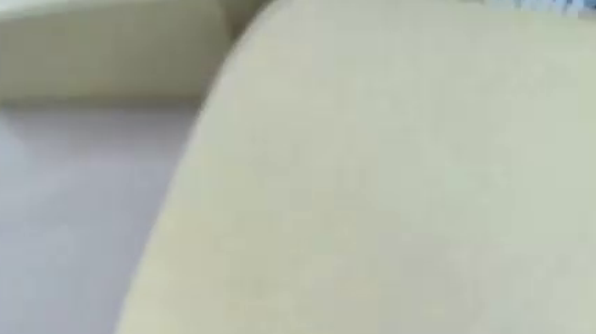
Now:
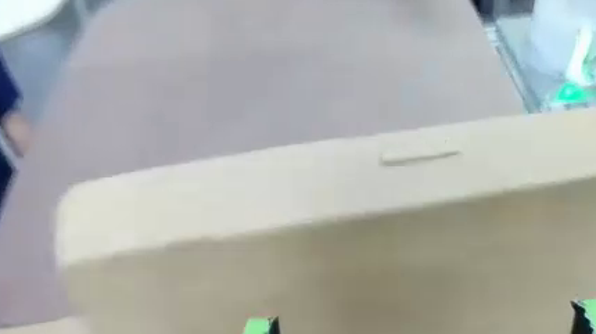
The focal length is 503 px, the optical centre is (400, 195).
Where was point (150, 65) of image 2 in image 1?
out of view
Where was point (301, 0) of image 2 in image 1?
out of view
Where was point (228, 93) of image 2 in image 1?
out of view
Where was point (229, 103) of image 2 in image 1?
out of view
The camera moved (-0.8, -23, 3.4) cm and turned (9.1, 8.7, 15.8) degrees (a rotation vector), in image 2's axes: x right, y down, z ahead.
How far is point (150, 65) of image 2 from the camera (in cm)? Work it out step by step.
Match in image 1: out of view, so can't triangulate
Depth by eye ≈ 59.5 cm
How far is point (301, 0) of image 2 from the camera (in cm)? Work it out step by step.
Match in image 1: out of view, so can't triangulate
Depth by eye ≈ 67.7 cm
